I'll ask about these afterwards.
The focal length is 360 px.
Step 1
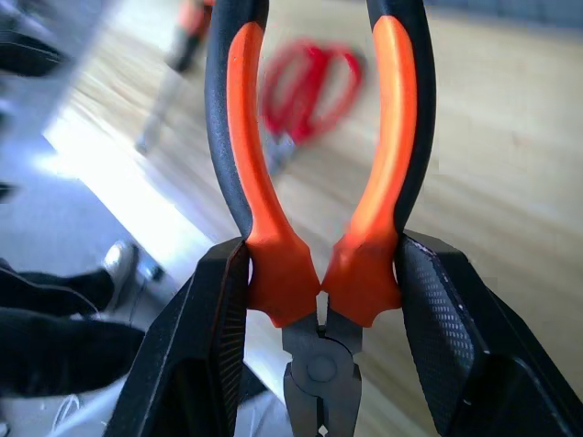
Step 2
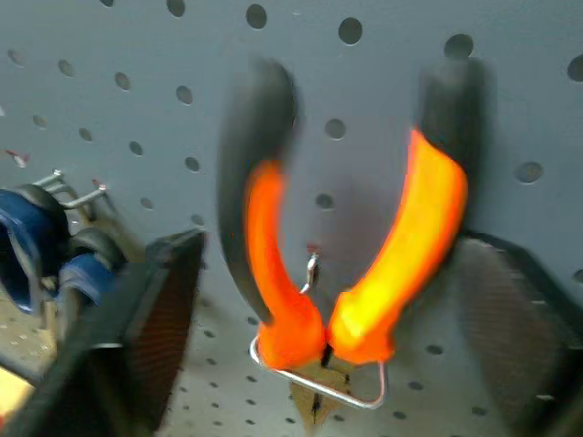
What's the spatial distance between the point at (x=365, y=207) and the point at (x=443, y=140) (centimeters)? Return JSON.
{"answer_cm": 4.0}

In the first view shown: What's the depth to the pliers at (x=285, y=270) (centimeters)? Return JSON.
{"answer_cm": 8.9}

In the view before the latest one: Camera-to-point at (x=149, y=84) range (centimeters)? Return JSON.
{"answer_cm": 39.6}

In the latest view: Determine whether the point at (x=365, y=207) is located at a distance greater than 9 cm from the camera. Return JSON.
{"answer": true}

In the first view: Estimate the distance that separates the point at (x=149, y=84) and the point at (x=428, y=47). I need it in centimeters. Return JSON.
{"answer_cm": 38.1}

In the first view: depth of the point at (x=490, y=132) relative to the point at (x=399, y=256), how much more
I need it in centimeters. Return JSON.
{"answer_cm": 11.7}

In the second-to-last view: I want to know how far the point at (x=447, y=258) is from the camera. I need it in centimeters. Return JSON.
{"answer_cm": 7.4}

